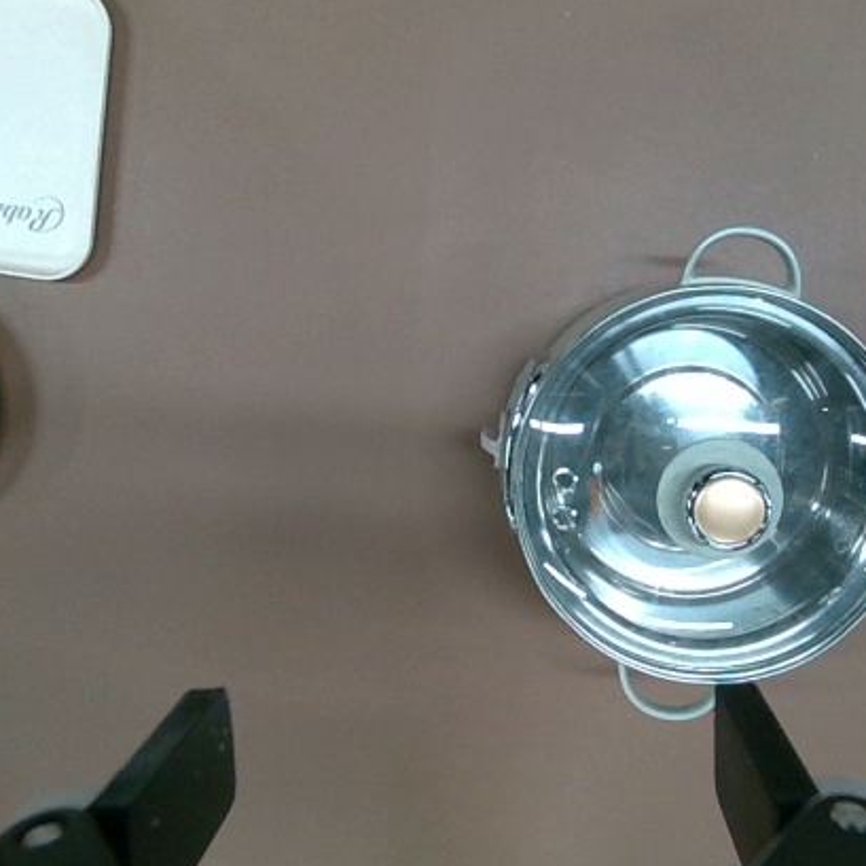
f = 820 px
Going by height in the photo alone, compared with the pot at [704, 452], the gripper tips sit lower.
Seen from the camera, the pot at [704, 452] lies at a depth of 45 centimeters.
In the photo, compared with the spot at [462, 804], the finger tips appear higher.
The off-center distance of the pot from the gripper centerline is 11 centimeters to the right.
